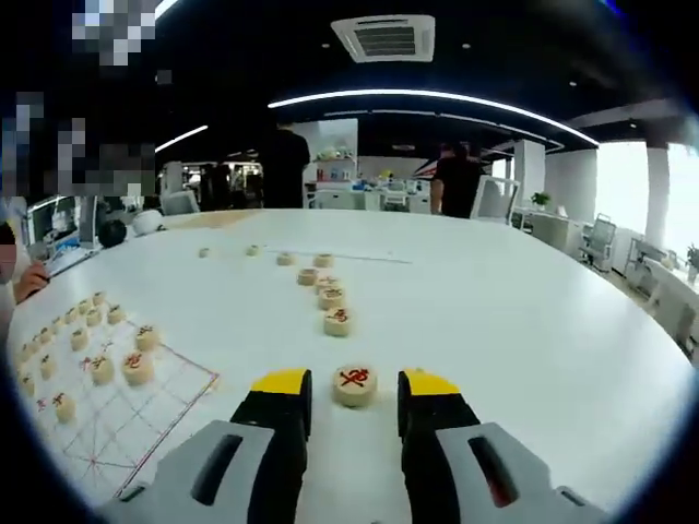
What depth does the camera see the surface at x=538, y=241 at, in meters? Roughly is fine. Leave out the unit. 0.53
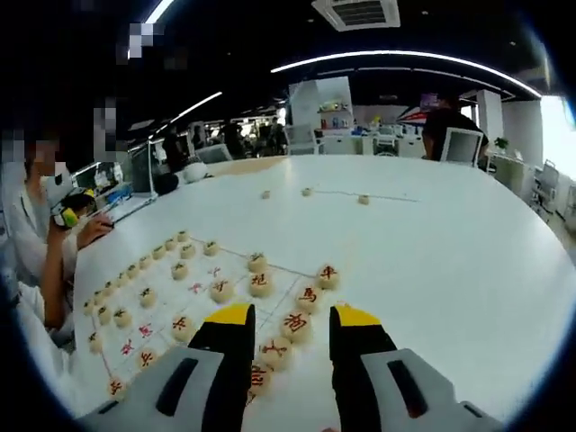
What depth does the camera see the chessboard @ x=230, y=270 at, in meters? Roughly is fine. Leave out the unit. 0.23
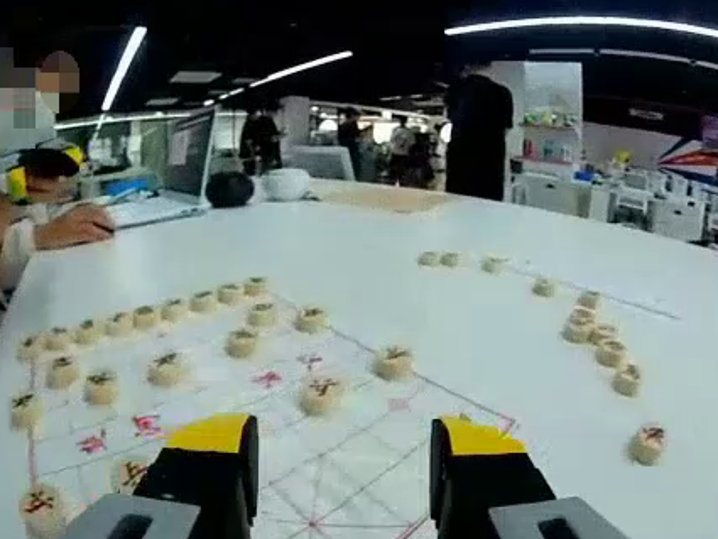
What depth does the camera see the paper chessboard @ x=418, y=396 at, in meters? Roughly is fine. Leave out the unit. 0.22
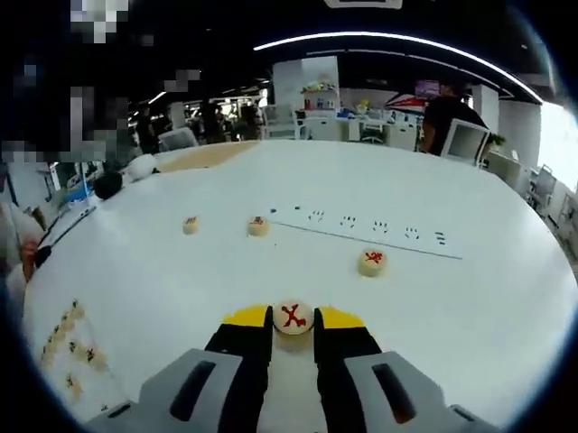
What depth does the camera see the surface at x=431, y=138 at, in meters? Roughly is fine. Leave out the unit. 1.01
